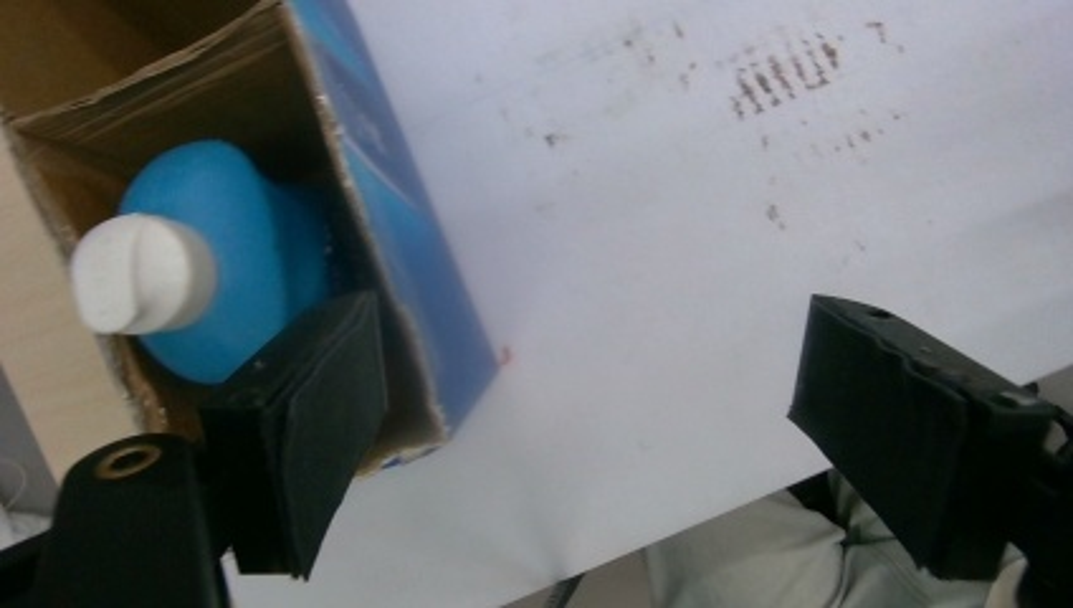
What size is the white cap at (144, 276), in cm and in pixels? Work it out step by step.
Real span ~ 3.2 cm
Edge pixels: (132, 213), (156, 332)
Span in pixels = sqrt((156 - 132)**2 + (332 - 213)**2) = 121 px
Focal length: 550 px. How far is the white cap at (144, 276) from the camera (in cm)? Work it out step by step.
Depth = focal length * real span / span in pixels = 550 * 3.2 / 121 = 14.5 cm
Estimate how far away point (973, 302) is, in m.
0.341
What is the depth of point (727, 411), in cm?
34.2
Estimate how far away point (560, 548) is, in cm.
34.4
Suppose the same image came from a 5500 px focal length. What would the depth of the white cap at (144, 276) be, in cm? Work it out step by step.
Depth = focal length * real span / span in pixels = 5500 * 3.2 / 121 = 145.5 cm
